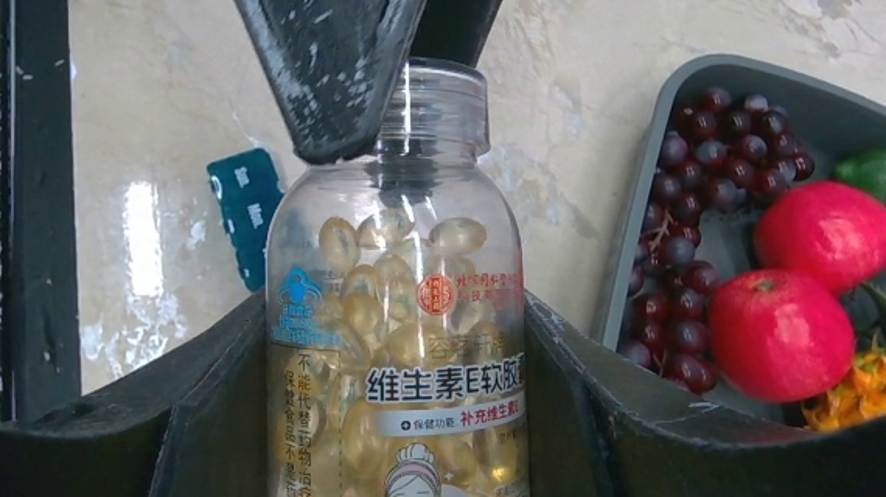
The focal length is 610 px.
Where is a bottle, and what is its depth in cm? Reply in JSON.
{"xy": [400, 486], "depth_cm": 9.5}
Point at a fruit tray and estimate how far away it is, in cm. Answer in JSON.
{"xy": [835, 123], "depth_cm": 43.2}
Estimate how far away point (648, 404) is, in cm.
7.8
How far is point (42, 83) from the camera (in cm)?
40.3
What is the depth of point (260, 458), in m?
0.11
